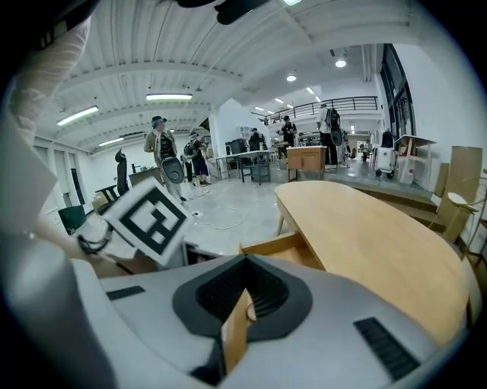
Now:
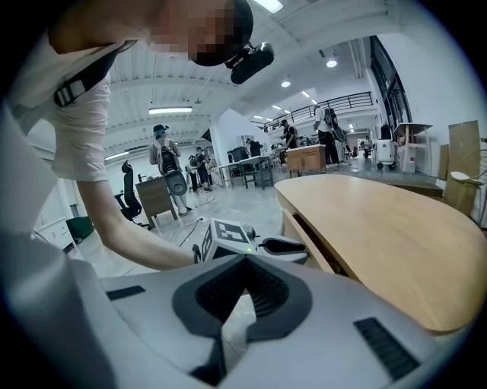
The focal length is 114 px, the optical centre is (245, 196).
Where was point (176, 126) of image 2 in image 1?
[174, 113]
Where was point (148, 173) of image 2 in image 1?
[142, 163]
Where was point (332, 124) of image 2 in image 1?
[334, 126]
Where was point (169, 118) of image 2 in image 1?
[167, 105]
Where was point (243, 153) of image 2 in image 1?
[241, 146]
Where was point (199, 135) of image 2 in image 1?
[197, 123]
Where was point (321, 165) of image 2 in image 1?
[320, 167]
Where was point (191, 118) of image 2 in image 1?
[190, 106]
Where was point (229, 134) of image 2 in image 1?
[228, 124]
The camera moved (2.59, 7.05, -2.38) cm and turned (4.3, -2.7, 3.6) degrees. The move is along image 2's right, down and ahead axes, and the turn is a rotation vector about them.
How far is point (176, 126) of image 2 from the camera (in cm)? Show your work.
Same point in image 1: (174, 113)
Lens distortion: too large to triangulate
Depth ~ 372.4 cm
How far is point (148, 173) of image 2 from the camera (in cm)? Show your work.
Same point in image 1: (142, 163)
Lens distortion: too large to triangulate
Depth ~ 434.9 cm
